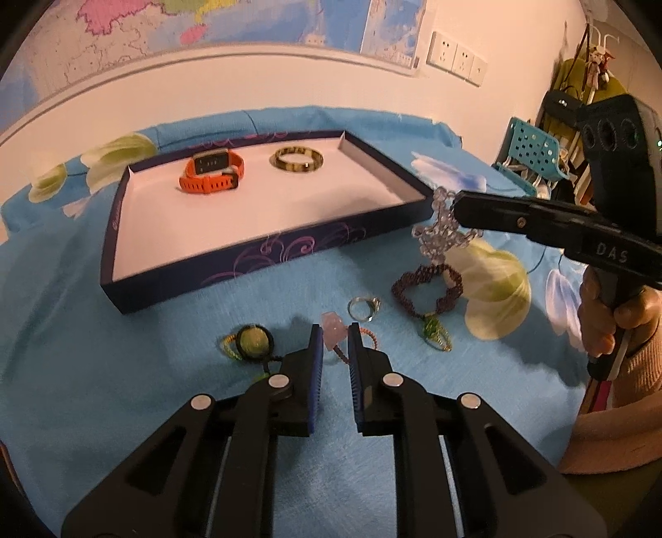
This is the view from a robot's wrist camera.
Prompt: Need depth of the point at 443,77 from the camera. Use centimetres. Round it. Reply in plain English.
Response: Around 43 centimetres.

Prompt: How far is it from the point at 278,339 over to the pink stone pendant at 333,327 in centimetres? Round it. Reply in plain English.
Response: Estimated: 3 centimetres.

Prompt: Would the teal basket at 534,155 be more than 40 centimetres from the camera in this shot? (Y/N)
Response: Y

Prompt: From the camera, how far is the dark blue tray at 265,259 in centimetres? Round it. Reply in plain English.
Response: Depth: 17 centimetres.

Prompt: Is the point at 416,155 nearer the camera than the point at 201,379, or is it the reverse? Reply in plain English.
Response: Going with the point at 201,379.

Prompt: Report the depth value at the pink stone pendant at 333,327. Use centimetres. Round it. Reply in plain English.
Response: About 14 centimetres.

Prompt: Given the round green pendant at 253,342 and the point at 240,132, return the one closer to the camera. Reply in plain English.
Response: The round green pendant at 253,342, by the look of it.

